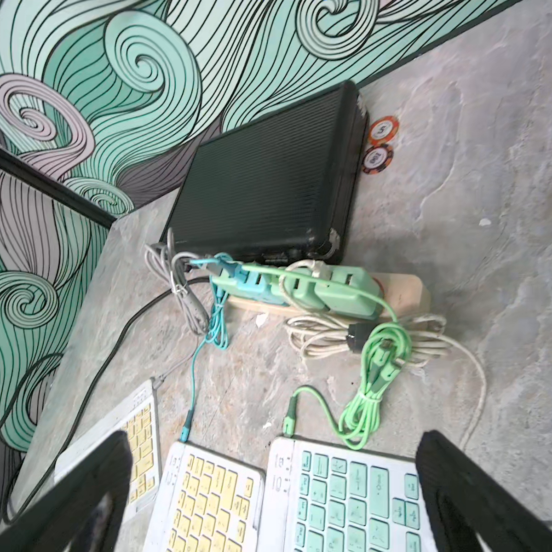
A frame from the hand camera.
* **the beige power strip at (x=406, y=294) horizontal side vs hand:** right
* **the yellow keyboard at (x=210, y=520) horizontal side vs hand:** left
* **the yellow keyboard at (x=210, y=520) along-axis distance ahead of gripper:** 4.3 inches
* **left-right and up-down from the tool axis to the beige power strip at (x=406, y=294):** right 4.5 inches and down 1.7 inches
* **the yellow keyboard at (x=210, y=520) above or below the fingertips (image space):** below
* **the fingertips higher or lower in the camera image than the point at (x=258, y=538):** higher
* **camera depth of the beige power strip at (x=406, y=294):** 10.3 inches
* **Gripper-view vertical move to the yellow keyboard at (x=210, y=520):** down
